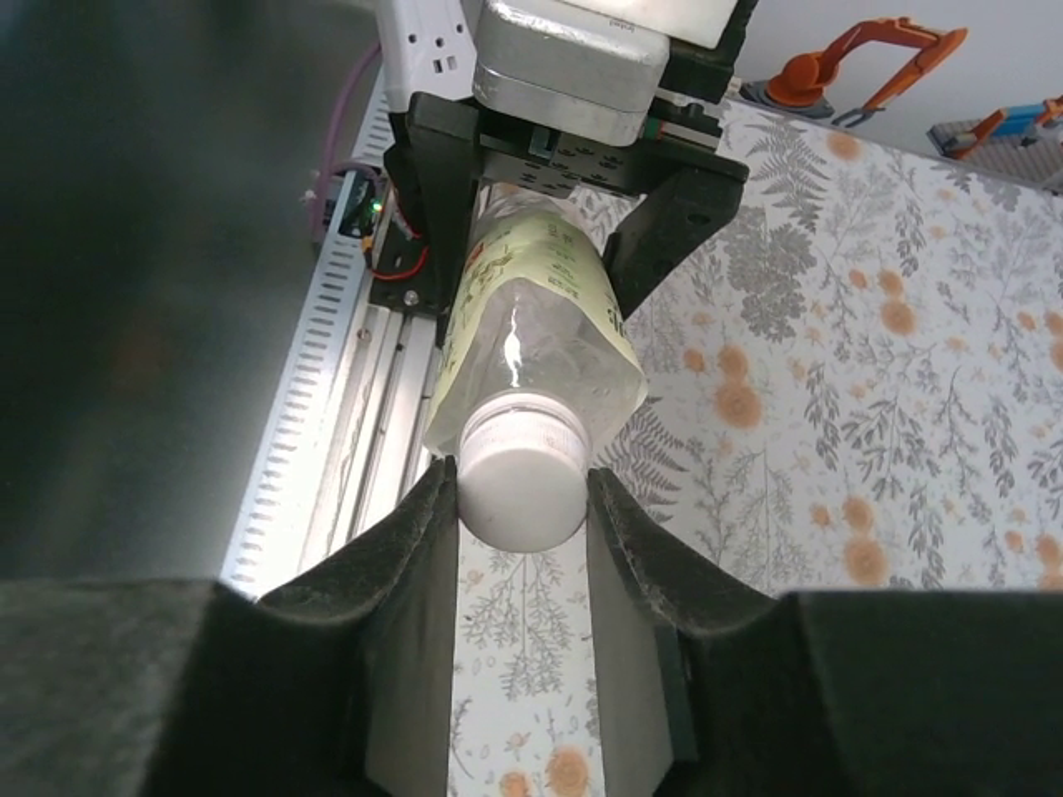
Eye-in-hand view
Operator: Tell me: the white cap or the bottle, which is nearer the camera?
Robot: white cap
Operator: More than 0.05 m wide: is that true of the white cap?
Robot: no
